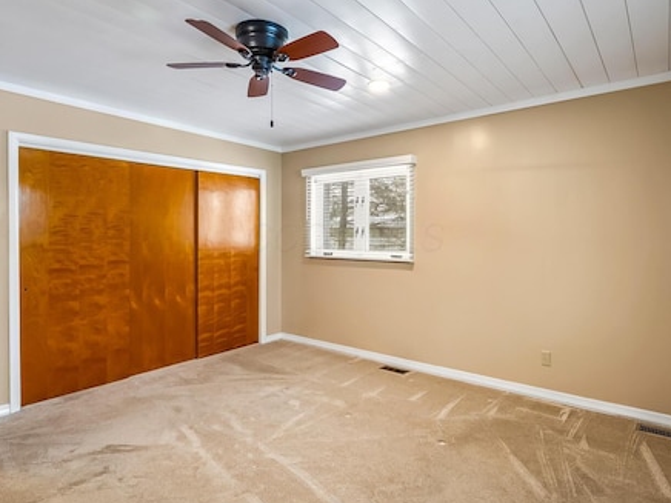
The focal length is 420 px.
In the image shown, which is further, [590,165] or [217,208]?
[217,208]

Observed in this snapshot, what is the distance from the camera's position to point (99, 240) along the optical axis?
3743mm

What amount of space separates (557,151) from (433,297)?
66.9 inches

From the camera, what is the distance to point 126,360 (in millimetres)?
3986

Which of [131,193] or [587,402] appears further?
[131,193]

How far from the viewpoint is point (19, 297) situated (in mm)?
3277

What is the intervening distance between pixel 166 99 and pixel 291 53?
190 centimetres

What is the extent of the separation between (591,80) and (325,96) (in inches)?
78.2

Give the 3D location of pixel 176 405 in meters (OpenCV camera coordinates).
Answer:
(-1.25, 1.21, 3.36)

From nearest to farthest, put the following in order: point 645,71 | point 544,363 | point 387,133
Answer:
point 645,71, point 544,363, point 387,133

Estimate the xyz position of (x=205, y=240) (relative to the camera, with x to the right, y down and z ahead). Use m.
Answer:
(-1.42, -0.13, 4.59)

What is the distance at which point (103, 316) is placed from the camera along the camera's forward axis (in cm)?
381

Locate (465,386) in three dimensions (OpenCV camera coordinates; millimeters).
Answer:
(1160, 1199, 3732)

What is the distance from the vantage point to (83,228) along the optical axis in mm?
3639

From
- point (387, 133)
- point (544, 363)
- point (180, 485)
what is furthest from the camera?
point (387, 133)

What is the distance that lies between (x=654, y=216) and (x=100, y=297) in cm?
450

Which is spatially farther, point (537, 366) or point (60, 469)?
point (537, 366)

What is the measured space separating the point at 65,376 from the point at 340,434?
94.9 inches

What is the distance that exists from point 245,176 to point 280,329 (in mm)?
2003

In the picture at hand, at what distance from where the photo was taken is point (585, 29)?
2230 mm

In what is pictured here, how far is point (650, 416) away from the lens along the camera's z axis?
2.98 metres

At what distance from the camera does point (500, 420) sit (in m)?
3.04

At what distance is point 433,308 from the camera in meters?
4.08
